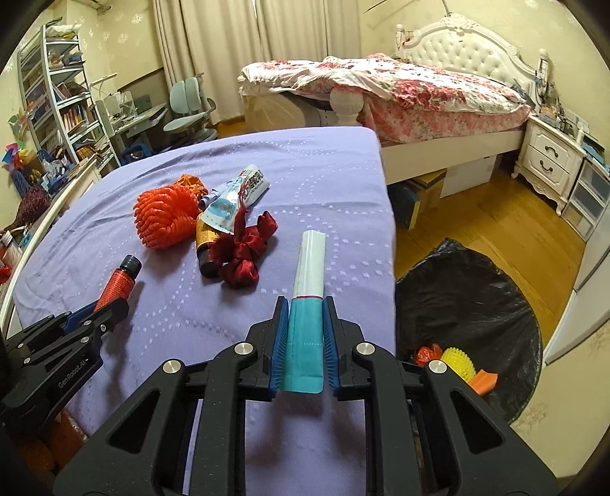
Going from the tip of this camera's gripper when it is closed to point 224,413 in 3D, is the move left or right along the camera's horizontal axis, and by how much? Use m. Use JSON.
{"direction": "left", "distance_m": 0.023}

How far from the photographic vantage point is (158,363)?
0.129 meters

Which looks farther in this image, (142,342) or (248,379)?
(142,342)

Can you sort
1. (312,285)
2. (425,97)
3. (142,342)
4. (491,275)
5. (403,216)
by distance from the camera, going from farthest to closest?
(403,216) → (425,97) → (491,275) → (142,342) → (312,285)

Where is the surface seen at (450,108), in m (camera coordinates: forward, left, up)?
(0.647, -0.540, 0.518)

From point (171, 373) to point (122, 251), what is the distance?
9.60 inches

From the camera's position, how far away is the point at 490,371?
22.5cm

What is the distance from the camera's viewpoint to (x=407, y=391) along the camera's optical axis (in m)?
0.062

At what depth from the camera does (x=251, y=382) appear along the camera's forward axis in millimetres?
65

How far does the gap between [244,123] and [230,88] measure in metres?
0.486

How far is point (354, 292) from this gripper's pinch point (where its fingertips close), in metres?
0.039

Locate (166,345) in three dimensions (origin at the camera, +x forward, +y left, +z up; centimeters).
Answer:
(13.9, 10.2, -7.2)

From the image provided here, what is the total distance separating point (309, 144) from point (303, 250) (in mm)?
249

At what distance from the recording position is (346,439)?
0.292 ft

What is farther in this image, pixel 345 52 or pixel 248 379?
pixel 345 52

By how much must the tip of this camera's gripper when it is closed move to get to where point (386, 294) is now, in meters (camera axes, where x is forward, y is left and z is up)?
(0.019, -0.052, 0.005)

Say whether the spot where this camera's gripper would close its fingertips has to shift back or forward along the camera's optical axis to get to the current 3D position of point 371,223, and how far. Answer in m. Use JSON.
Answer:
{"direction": "forward", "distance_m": 0.067}

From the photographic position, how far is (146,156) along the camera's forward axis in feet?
5.005

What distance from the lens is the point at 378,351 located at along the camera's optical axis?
0.075 metres

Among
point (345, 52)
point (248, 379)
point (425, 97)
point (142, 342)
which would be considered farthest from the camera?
point (345, 52)

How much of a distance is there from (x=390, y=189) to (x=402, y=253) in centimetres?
30.7

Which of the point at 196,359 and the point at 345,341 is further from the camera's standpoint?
the point at 196,359

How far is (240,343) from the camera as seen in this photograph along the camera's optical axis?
79 millimetres

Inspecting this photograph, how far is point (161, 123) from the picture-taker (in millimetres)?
1963

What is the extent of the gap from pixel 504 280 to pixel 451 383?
335mm

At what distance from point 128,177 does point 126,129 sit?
168.0cm

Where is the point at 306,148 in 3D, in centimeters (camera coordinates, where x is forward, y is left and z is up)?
(32.2, -0.1, 14.3)
